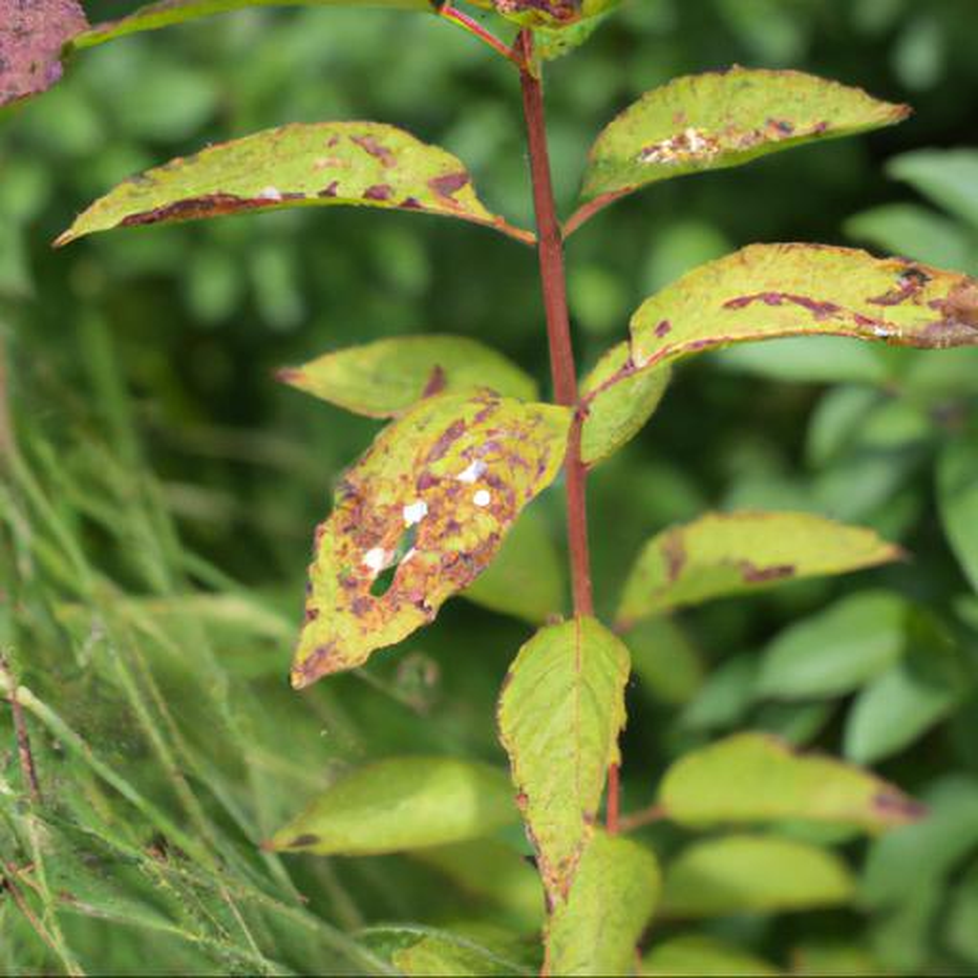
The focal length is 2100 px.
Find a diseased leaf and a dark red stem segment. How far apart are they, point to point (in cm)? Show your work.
Diseased leaf: at (297, 180), depth ≈ 34.8 cm
Dark red stem segment: at (558, 318), depth ≈ 36.4 cm
Offset across the image ≈ 4.9 cm
Depth offset = 36.4 - 34.8 = 1.6 cm
Total distance = √(offset across the image² + depth offset²) = √(4.9² + 1.6²) = 5.2 cm
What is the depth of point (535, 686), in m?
0.357
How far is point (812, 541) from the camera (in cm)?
43.4
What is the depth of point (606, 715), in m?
0.350
